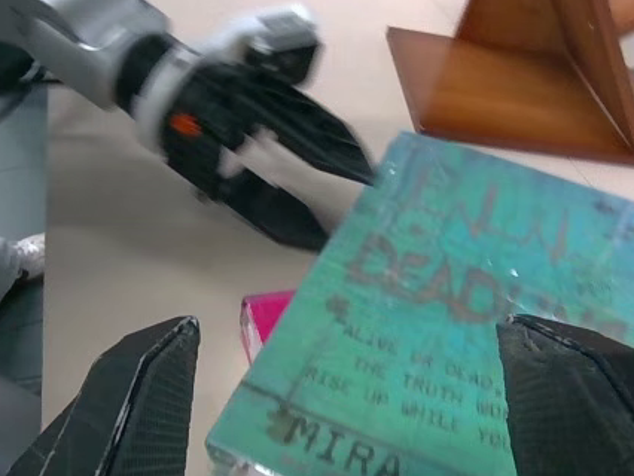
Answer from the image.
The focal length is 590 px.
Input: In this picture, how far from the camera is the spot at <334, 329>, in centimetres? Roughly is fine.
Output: 18 cm.
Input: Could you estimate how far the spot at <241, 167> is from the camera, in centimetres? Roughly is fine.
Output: 33 cm.
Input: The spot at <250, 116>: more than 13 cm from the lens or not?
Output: Yes.
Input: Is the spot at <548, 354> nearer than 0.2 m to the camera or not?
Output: Yes.
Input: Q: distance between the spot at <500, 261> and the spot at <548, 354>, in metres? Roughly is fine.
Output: 0.13 m.
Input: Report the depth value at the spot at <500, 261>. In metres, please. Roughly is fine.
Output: 0.21 m.
